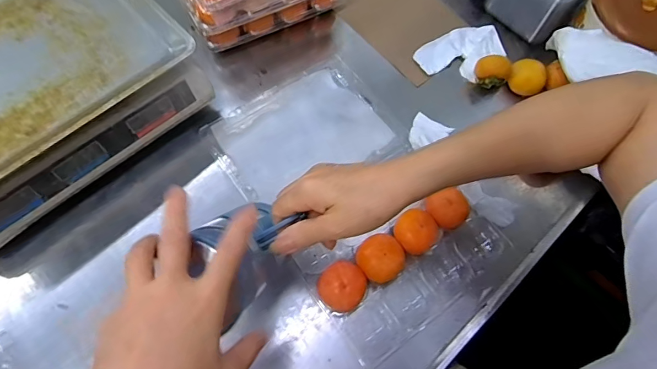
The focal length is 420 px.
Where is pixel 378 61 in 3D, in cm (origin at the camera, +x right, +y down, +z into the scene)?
(7.3, -17.7, 60.1)

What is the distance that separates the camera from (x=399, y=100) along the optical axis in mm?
572

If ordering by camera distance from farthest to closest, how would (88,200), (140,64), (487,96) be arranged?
(487,96) > (88,200) > (140,64)

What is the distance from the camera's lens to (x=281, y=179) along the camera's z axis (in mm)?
523

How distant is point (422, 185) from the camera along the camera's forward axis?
302mm

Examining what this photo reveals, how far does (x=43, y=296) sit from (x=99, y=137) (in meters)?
0.19

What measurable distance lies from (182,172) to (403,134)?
11.38 inches

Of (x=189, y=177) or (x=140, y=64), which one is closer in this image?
(x=140, y=64)

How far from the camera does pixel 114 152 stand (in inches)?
18.95

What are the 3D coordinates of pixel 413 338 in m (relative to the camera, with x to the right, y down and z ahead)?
(0.094, 0.172, 0.463)

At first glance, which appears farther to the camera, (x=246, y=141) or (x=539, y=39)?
(x=539, y=39)

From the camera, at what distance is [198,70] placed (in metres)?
0.50

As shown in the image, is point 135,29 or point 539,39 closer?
point 135,29

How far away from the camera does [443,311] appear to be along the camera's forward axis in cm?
47.5

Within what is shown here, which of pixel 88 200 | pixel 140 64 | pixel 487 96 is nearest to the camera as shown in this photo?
pixel 140 64

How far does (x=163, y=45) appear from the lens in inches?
18.54

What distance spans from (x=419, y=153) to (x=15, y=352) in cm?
45.9

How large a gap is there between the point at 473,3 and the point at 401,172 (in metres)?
0.50

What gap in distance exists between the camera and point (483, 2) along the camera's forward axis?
650 mm

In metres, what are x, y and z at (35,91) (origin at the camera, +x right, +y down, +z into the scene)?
(-0.317, -0.101, 0.450)

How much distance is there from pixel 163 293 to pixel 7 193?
293 millimetres

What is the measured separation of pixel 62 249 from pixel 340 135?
14.37 inches

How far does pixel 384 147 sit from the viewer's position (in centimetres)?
53.4
